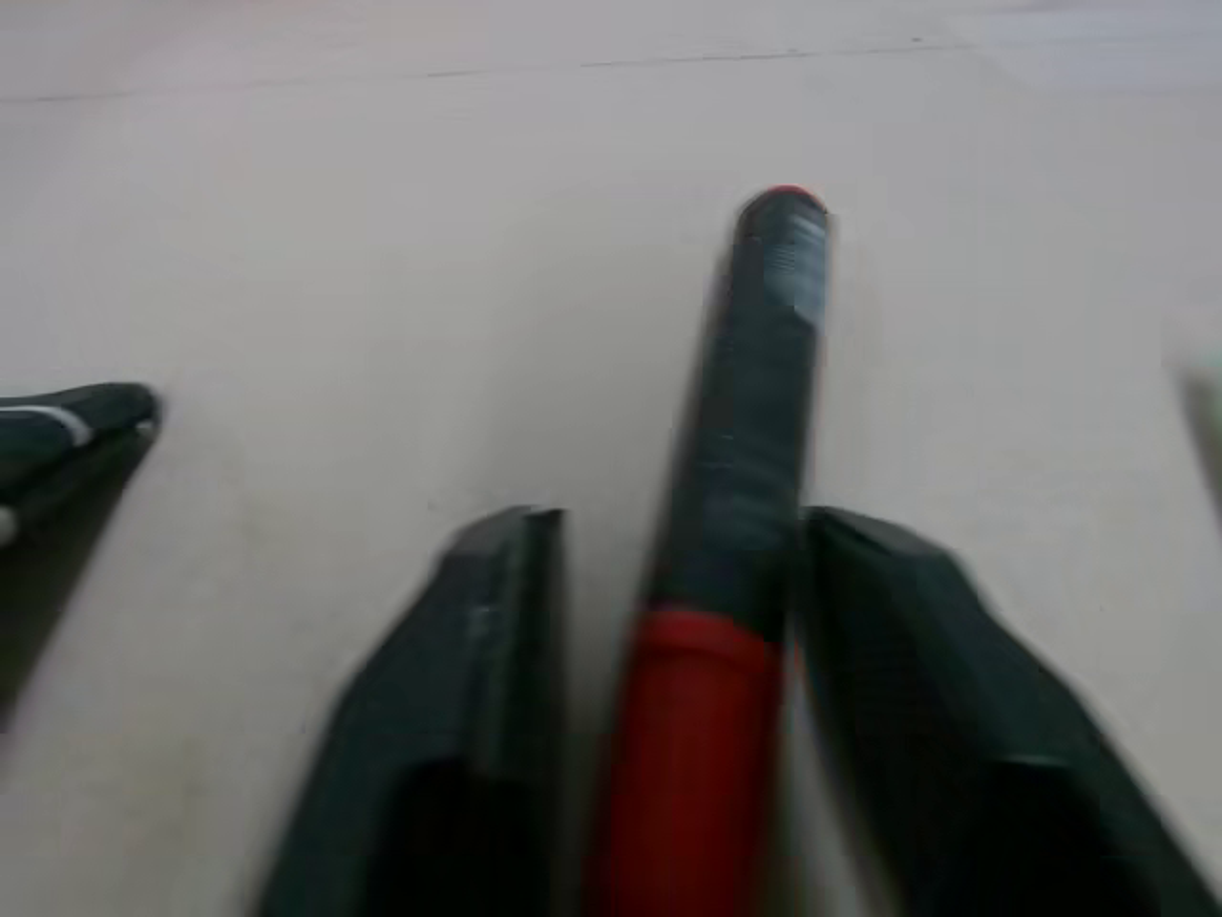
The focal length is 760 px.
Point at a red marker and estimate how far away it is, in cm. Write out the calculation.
Pixel: (736, 535)
Edges: (655, 545), (791, 564)
Size in pixels = √((791 - 655)² + (564 - 545)²) = 137 px
Actual size ≈ 1.6 cm
Depth = focal length · actual size / size in pixels = 760 · 1.6 / 137 = 8.9 cm
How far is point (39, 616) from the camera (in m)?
0.10
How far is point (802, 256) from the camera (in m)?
0.12
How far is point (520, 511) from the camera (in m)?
0.09
